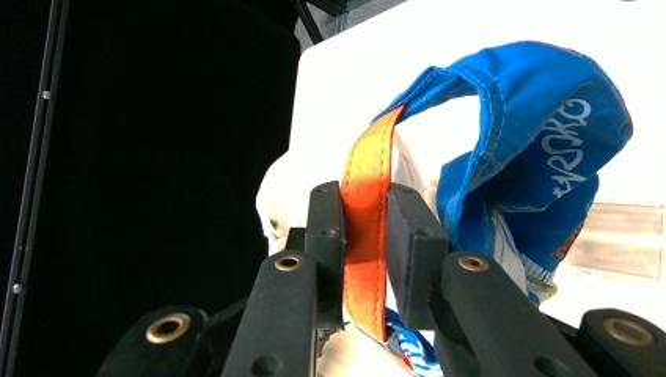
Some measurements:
Input: What's the depth of the surface at (143, 112) in this frame, in cm?
Output: about 107.4cm
Input: What's the depth of the surface at (63, 322) in this frame, in cm?
Output: about 98.1cm
Input: What's the depth of the surface at (365, 52) in this frame, in cm?
Output: about 56.3cm
Input: What's the depth of the surface at (95, 73) in this frame, in cm?
Output: about 97.9cm
Input: What's the depth of the surface at (236, 278) in this frame, in cm?
Output: about 133.7cm
Input: What's the depth of the surface at (117, 302) in this frame, in cm?
Output: about 106.7cm
Input: What depth would a depth sensor at the camera report for the surface at (638, 118), in cm?
Output: about 29.2cm
